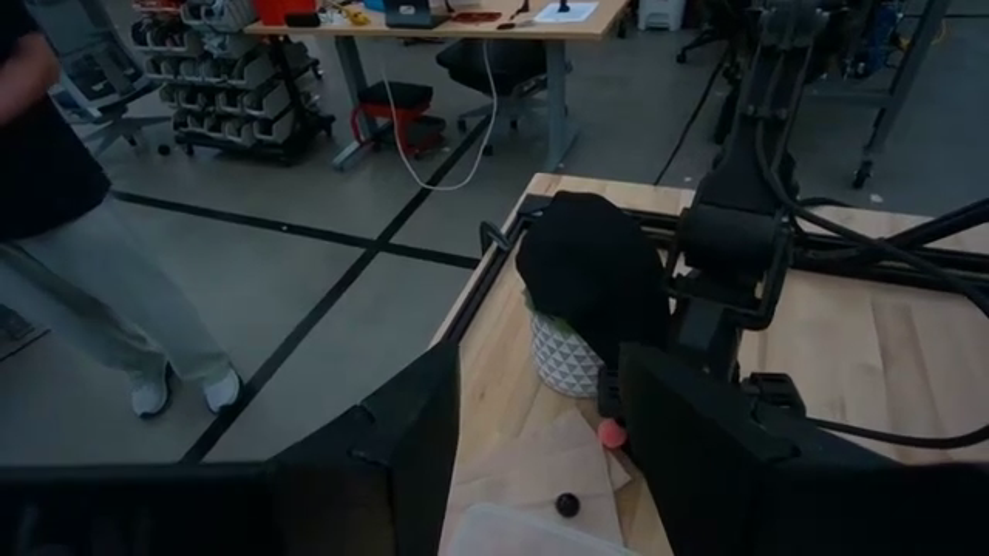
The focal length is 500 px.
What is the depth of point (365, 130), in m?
3.307
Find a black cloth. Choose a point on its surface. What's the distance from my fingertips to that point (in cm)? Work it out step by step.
Where the fingertips would meet: pixel (544, 370), depth ≈ 11.0 cm
Black cloth: pixel (589, 263), depth ≈ 53.2 cm
Forward = object depth − fingertip depth = 53.2 − 11.0 = 42.2 cm
Right of the fingertips ≈ 8.7 cm
Down from the fingertips ≈ -4.0 cm
Total distance = √(forward² + right² + down²) = √(42.2² + 8.7² + (-4.0)²) = 43.3 cm
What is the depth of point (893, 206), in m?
2.240
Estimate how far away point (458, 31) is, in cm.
226.0
